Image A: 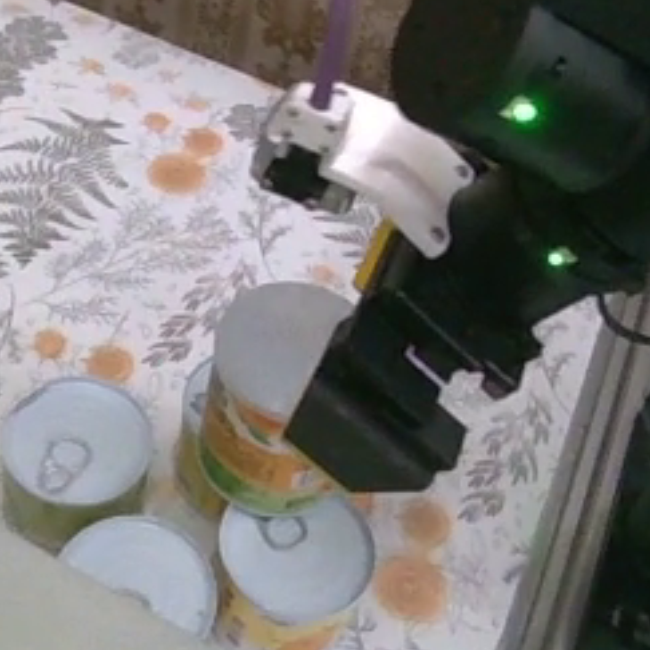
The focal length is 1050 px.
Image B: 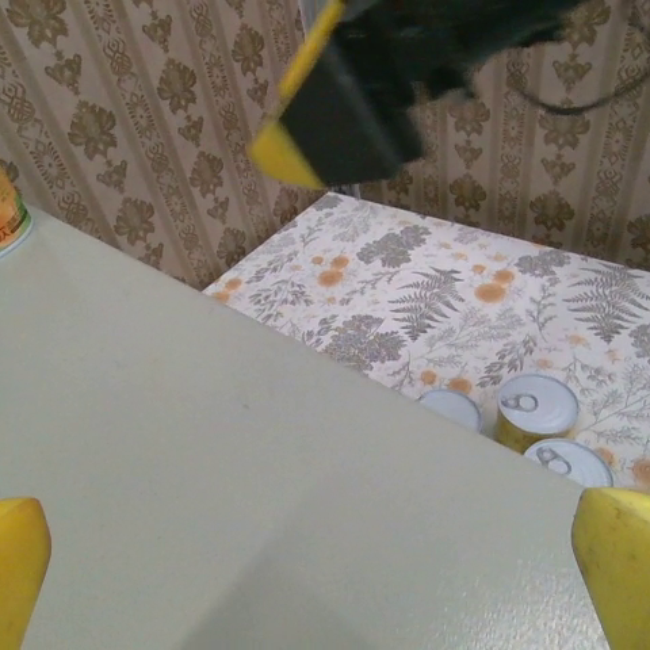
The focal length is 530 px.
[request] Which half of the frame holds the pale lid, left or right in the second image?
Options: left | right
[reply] right
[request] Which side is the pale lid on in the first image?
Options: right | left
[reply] left
